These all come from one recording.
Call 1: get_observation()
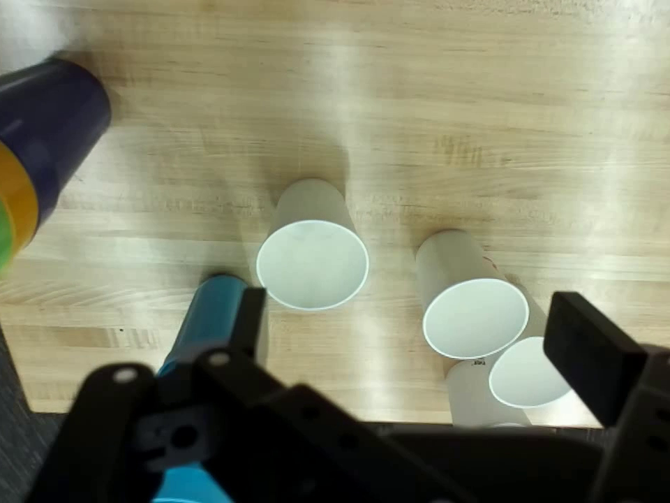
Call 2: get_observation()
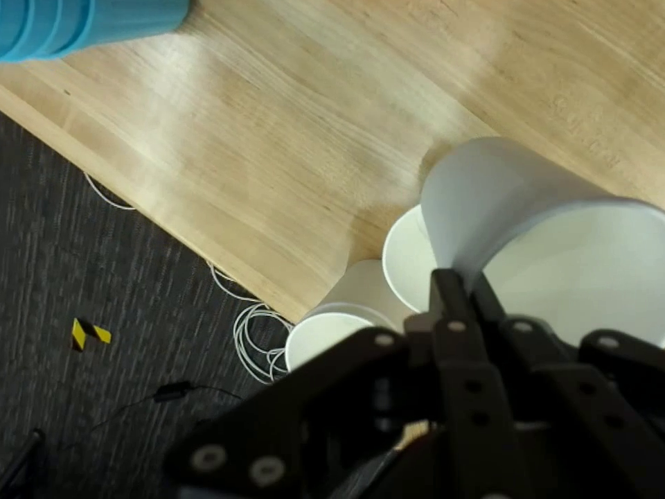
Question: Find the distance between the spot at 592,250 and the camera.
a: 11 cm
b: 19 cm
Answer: b

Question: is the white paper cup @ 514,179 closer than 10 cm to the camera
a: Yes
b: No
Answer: b

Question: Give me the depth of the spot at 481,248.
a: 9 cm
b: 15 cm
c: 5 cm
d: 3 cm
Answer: b

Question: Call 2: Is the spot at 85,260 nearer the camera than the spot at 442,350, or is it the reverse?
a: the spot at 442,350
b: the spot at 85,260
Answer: a

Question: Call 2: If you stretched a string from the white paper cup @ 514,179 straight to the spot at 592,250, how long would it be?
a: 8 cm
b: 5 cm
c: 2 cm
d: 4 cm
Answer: b

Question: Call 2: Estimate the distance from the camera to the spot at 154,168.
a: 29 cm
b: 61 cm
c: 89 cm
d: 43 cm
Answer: d

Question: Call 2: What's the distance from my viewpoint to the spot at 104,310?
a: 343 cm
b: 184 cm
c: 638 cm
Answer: b

